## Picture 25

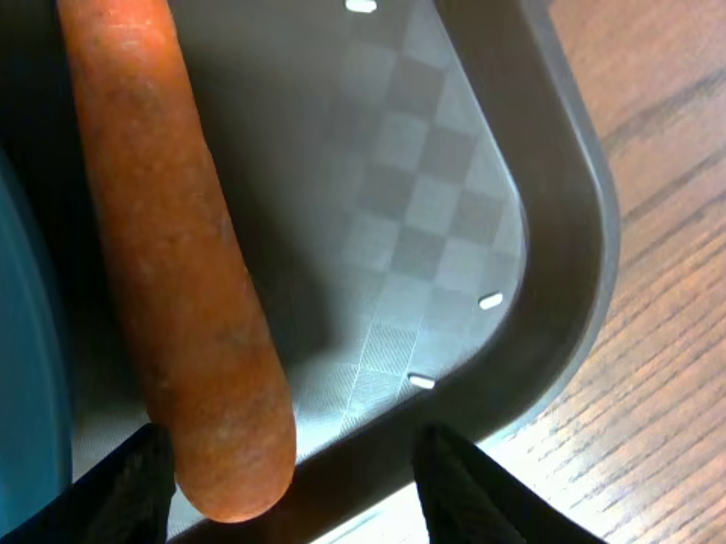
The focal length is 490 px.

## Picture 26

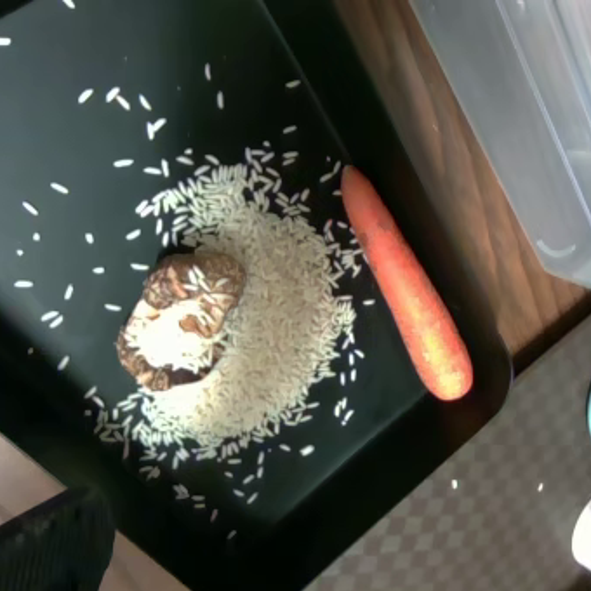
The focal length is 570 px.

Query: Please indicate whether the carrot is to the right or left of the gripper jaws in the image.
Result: right
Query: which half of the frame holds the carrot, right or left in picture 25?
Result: left
